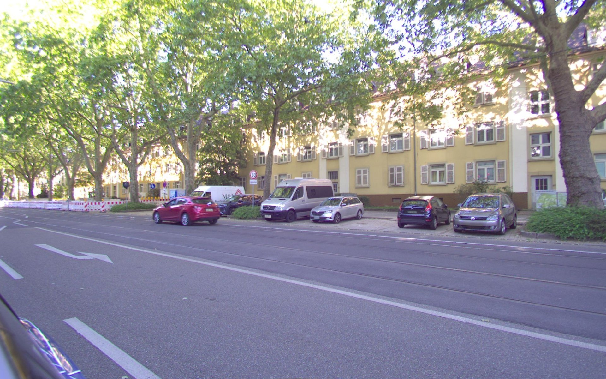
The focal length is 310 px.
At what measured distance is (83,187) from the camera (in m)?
66.4

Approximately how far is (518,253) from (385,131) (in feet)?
73.7

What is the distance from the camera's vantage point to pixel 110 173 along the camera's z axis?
215ft

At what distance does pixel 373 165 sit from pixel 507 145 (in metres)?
10.6

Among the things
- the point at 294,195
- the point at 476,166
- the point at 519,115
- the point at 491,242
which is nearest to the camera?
the point at 491,242

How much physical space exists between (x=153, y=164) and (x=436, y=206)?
168ft

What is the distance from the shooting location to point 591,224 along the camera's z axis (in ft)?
34.2

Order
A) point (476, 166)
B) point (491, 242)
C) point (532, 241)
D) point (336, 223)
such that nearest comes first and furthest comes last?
point (491, 242), point (532, 241), point (336, 223), point (476, 166)

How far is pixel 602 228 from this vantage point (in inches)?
399

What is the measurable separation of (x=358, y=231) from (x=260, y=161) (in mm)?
27245

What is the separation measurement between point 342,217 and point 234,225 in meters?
6.06

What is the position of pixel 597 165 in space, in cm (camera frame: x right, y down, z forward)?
(1088, -82, 1145)

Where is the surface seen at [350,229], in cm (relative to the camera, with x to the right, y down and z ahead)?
(250, 191, 1515)

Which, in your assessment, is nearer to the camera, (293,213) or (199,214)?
(199,214)

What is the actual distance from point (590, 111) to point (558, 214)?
3.90m

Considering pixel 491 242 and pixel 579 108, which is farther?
pixel 579 108

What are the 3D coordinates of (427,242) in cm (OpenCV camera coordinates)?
(394, 159, 958)

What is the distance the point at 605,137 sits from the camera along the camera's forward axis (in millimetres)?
19742

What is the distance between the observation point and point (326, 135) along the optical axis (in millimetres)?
32720

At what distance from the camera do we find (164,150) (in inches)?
2059

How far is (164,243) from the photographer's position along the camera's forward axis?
9.84 metres

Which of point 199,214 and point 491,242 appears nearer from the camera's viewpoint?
point 491,242

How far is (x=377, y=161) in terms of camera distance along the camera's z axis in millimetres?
29260
